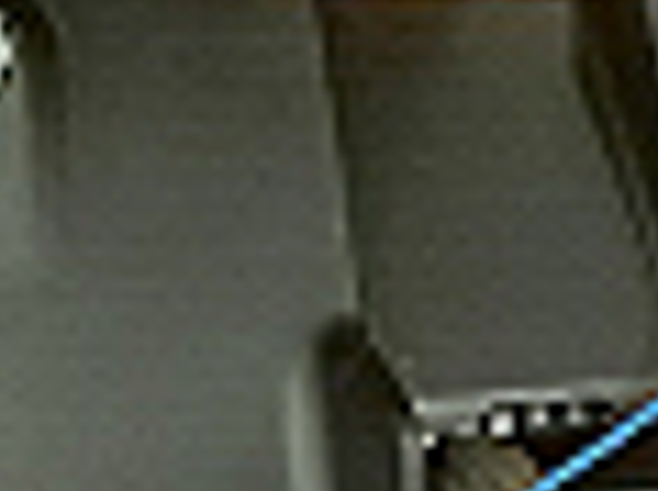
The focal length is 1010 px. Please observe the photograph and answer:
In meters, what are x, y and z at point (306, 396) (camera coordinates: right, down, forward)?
(-0.009, 0.064, 0.429)

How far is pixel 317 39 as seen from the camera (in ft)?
1.594

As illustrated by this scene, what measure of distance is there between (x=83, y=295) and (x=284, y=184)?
10.2 centimetres

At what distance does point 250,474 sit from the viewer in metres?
0.419

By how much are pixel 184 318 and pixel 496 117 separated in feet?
0.709

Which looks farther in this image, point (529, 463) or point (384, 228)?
point (384, 228)

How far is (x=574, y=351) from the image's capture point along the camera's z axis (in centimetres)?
51.3

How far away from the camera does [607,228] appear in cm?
54.1

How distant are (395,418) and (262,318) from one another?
0.236 feet

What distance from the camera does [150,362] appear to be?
42.4 cm

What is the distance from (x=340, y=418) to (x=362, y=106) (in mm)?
179

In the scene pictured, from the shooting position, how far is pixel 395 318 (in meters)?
0.495

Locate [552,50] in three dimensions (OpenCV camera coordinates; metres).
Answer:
(0.126, -0.111, 0.570)

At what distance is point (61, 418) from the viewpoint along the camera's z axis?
0.411m

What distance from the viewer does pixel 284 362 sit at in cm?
43.3

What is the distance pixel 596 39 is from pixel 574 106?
4.7 cm

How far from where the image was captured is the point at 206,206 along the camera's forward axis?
1.467 ft

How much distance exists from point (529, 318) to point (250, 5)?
20.7 cm

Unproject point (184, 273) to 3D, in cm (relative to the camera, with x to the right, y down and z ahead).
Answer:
(-6.2, 1.2, 43.6)
